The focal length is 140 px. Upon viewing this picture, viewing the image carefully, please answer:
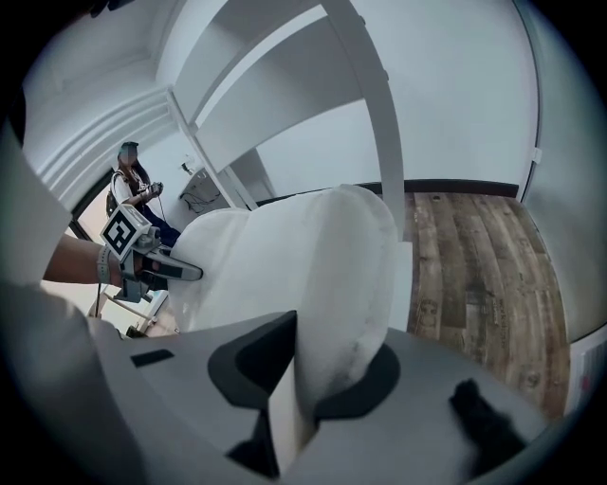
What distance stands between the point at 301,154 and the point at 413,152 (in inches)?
33.80

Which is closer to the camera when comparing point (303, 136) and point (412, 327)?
point (412, 327)

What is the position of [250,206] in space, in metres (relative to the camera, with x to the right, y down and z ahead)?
(-0.562, -0.371, 1.425)

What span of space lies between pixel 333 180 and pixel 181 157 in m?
2.196

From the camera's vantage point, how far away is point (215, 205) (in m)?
1.963

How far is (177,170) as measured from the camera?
146.4 centimetres

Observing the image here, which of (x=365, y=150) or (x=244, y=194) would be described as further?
(x=244, y=194)

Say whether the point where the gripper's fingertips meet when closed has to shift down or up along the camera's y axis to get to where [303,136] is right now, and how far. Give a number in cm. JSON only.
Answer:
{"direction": "up", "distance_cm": 87.2}

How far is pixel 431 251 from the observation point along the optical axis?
560 mm

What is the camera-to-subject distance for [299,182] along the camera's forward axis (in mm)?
1353

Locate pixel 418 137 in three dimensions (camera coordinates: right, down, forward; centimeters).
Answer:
(69.8, -63.5, 62.1)

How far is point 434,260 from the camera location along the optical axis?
0.523m

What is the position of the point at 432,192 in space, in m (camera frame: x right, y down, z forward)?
(0.919, -0.349, 0.793)

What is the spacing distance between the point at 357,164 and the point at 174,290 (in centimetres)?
120.4

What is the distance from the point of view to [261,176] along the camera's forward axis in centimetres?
151.6

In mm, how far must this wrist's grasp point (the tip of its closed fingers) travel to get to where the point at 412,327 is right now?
576

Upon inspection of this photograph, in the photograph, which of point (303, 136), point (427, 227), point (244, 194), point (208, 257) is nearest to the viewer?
point (208, 257)

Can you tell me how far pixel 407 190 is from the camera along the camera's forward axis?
90.2cm

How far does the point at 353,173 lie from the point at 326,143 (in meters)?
0.312

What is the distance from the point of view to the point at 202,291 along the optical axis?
21.2 cm

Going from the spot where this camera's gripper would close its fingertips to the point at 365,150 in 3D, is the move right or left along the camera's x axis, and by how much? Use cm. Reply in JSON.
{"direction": "right", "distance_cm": 43.4}

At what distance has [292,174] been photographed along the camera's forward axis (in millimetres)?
1318

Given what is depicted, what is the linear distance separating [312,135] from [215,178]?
0.967 m

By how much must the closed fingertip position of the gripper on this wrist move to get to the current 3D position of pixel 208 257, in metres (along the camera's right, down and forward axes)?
(-0.163, -0.025, 0.118)

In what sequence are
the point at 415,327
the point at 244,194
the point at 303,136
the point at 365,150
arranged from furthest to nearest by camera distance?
the point at 244,194, the point at 303,136, the point at 365,150, the point at 415,327

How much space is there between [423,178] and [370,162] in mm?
401

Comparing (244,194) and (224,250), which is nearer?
(224,250)
